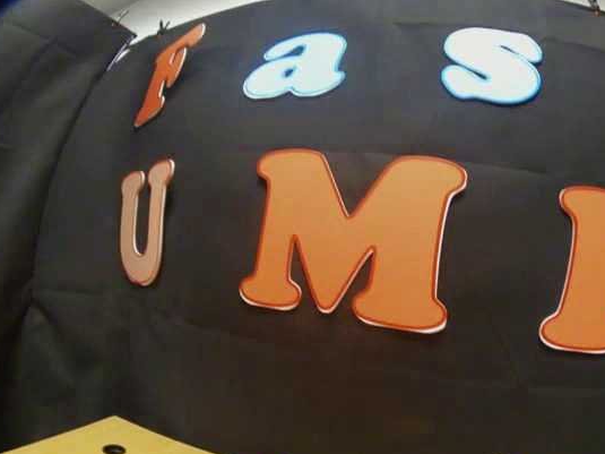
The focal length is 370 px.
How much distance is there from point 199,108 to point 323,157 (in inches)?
14.46

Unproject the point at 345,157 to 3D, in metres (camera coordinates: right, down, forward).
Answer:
(0.068, -0.135, 0.610)

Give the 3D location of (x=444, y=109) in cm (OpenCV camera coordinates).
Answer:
(23.4, -25.1, 58.4)

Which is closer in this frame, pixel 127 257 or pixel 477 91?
pixel 477 91

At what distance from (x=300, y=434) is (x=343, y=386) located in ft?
0.472

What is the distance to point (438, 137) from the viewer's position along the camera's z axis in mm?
571

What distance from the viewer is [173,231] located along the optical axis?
71.3 centimetres

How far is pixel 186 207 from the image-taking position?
0.713m

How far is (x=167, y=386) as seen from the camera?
66.5 centimetres

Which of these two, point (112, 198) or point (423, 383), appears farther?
point (112, 198)

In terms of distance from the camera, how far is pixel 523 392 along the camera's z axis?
16.86 inches

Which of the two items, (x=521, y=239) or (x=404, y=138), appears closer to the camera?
(x=521, y=239)

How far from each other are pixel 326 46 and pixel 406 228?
1.677ft

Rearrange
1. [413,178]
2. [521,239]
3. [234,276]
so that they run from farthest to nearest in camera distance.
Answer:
[234,276]
[413,178]
[521,239]

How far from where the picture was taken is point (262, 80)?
0.740m

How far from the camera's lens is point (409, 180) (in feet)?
1.821

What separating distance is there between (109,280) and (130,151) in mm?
350

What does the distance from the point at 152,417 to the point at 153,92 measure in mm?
897

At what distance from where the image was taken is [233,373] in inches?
23.97

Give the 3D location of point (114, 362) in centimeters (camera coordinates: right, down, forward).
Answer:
(-46.9, 32.2, 72.7)

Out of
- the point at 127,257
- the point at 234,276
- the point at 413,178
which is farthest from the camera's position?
the point at 127,257

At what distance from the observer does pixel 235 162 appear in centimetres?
69.3

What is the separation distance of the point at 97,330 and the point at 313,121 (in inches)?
27.38
